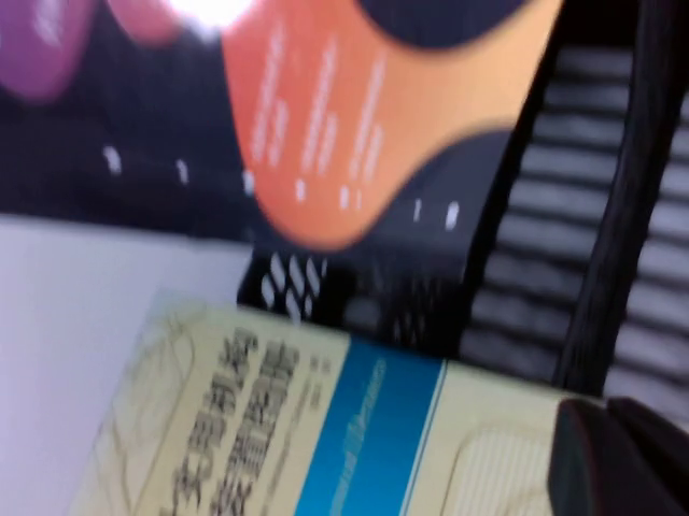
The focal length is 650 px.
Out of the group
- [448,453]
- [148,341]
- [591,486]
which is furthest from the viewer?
[148,341]

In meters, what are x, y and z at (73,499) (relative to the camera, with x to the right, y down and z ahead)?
(-0.129, 0.109, 0.316)

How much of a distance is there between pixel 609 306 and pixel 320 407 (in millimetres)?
157

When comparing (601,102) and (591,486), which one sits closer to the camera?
(591,486)

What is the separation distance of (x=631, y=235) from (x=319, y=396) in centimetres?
18.7

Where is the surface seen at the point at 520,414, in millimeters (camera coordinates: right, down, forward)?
(68, 55, 252)

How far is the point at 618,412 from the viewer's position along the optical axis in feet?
0.356

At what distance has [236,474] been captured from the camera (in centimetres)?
28.7

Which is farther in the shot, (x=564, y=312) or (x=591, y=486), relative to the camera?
(x=564, y=312)

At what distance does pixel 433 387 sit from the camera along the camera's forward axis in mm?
269

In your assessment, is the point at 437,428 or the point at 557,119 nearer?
the point at 437,428

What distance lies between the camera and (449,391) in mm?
266

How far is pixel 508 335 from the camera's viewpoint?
0.375 m

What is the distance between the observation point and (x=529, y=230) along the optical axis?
398 millimetres

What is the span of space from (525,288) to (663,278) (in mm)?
72

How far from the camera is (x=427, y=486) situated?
255 millimetres

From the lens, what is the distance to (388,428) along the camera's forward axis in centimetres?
27.0

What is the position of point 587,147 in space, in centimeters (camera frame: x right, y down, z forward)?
(14.9, -7.6, 40.0)

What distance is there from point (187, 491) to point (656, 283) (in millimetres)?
267

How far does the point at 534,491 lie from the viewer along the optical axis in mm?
240

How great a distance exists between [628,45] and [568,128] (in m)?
0.062

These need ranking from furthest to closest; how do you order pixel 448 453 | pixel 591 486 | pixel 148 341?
pixel 148 341, pixel 448 453, pixel 591 486

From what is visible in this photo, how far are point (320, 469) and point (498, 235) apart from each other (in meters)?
0.198
